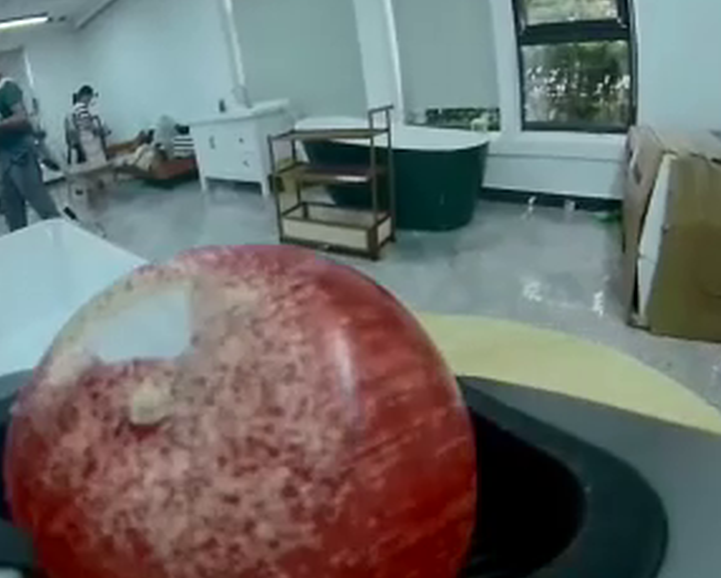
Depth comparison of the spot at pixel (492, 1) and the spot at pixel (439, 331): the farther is the spot at pixel (492, 1).
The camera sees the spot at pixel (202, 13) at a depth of 300 centimeters.
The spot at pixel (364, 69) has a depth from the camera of 264 centimeters.
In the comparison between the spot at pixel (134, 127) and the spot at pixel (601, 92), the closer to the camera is the spot at pixel (601, 92).
